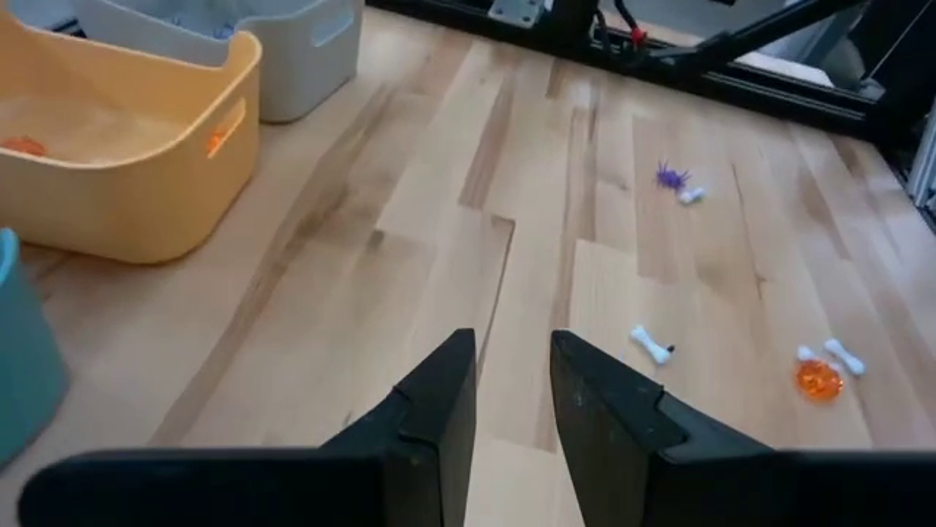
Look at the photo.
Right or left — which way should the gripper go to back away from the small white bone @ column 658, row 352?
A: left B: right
A
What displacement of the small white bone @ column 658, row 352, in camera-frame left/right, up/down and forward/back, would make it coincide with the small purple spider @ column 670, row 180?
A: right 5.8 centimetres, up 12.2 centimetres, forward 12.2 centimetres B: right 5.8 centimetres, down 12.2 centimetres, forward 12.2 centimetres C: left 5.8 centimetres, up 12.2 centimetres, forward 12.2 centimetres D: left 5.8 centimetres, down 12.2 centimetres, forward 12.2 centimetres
A
